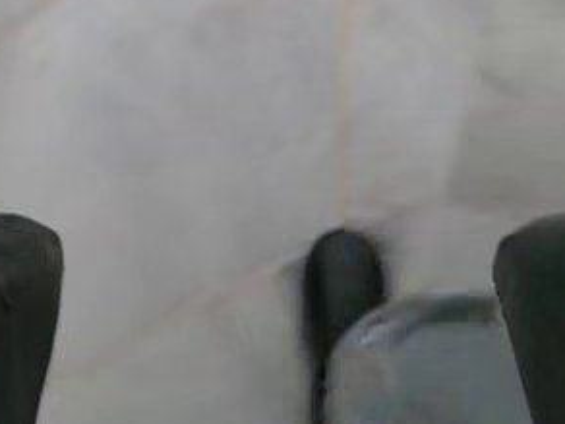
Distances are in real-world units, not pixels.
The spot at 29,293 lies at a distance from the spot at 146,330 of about 22.2 in.
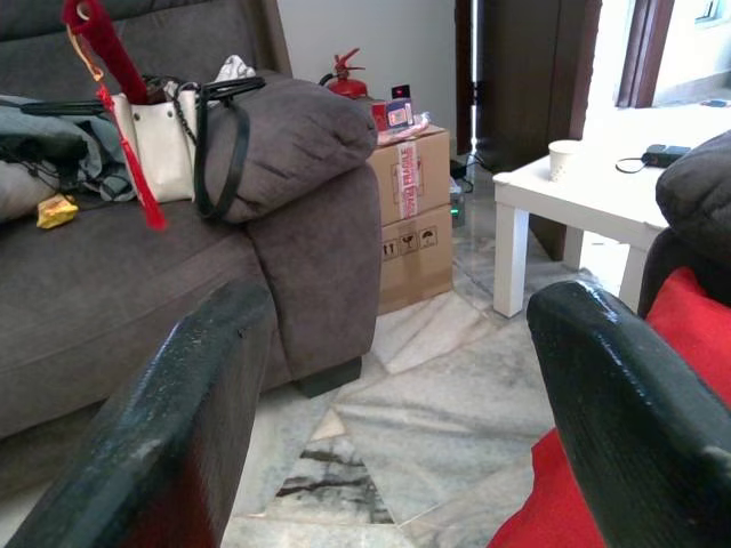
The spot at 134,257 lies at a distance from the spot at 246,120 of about 10.5 in.
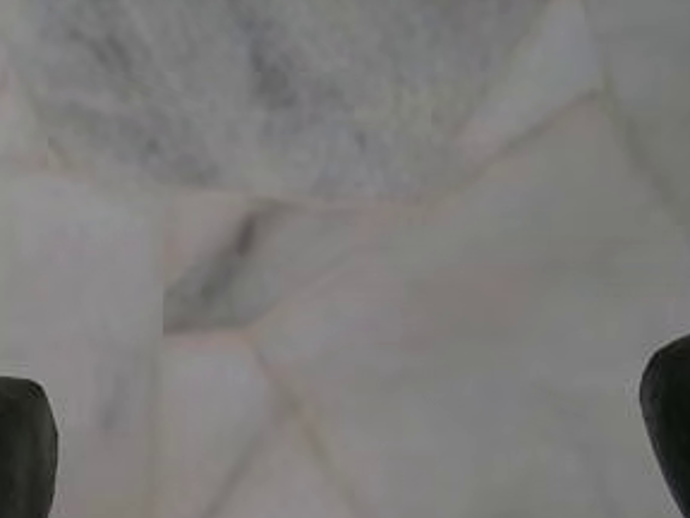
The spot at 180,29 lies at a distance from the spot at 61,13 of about 3.2 in.
